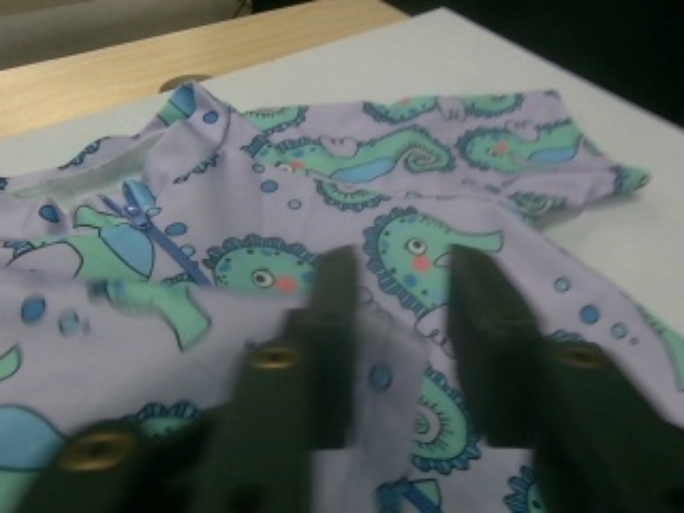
depth of the garment at (150, 300)

roughly 16.5 cm

Could you estimate how far the point at (302, 157) is from the camera?

roughly 24.6 cm

Check: the point at (571, 377) nearer than 3.5 cm to camera? Reply YES or NO.

NO

Which is closer to where the photo was taken from, the point at (95, 311) or the point at (535, 58)?

the point at (95, 311)

Where along the depth axis is the point at (456, 212), counting from the camera?

roughly 22.1 cm

What distance separates the point at (635, 174) from the camera?

roughly 25.7 cm

Where along the depth axis is the point at (516, 289), counting from the camera?

roughly 8.6 cm

In the actual world, the point at (535, 58) is how far from the point at (302, 157)?

roughly 25.2 cm

